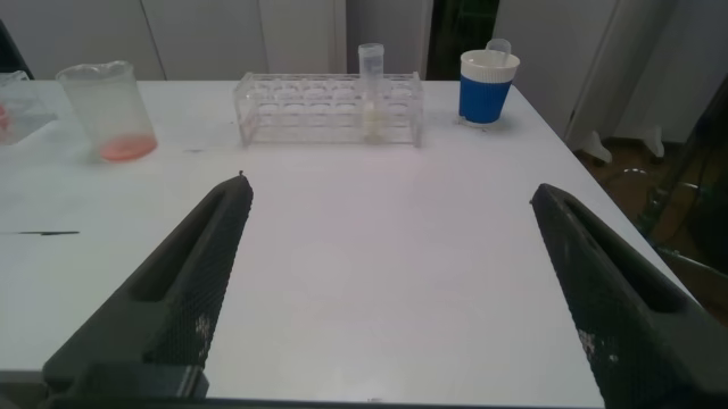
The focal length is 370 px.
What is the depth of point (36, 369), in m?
0.258
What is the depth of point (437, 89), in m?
0.647
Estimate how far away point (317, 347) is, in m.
0.271
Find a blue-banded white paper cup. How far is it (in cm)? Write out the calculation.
Position in the image: (489, 66)
Edge pixels: (487, 123), (490, 48)
Size in the image = √((490 - 487)² + (123 - 48)²) = 75 px
Real size ≈ 10.0 cm
Distance from the camera = focal length × real size / size in the image = 370 × 10.0 / 75 = 49.3 cm
